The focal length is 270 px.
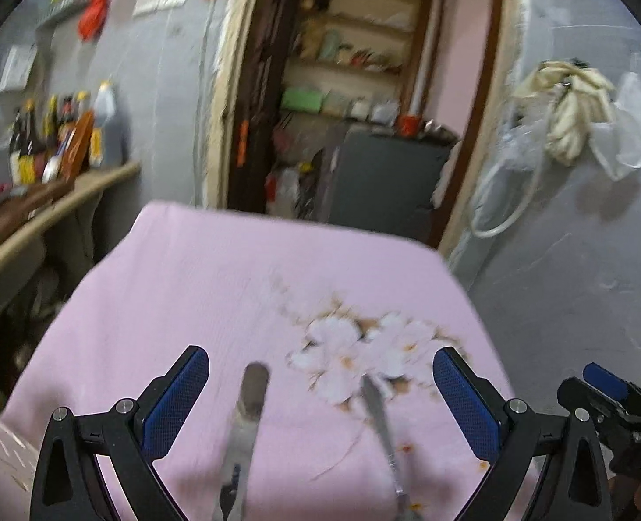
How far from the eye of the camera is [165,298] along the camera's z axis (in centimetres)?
24.1

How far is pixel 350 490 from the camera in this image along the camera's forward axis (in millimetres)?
127

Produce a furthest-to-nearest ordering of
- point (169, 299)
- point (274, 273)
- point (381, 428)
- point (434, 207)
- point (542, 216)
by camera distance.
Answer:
point (434, 207) > point (542, 216) > point (274, 273) > point (169, 299) > point (381, 428)

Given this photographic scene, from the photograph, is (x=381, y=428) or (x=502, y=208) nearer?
(x=381, y=428)

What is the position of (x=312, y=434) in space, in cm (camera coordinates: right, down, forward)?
(-0.6, 12.3, 16.2)

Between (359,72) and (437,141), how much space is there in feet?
3.33

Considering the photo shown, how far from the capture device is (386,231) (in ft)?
3.73

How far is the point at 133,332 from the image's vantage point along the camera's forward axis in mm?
198

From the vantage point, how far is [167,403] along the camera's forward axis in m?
0.07

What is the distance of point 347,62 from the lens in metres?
1.48

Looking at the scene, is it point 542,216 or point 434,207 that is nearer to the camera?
point 542,216

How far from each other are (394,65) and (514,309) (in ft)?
5.78

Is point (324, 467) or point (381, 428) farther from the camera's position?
point (381, 428)

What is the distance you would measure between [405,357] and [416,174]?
939 mm

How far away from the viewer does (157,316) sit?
0.22 meters

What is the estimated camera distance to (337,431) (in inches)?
6.57

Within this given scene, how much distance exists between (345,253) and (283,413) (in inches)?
9.53

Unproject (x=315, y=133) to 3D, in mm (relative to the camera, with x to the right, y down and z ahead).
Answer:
(-34, -880, 1730)

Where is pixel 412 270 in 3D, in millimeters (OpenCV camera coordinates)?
(131, 13, 368)

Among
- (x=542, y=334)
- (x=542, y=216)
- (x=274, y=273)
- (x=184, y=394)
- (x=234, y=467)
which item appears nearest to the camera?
(x=184, y=394)

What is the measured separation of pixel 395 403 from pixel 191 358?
0.564 feet

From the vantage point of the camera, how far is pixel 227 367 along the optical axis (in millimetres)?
199

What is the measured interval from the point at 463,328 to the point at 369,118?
1709 mm
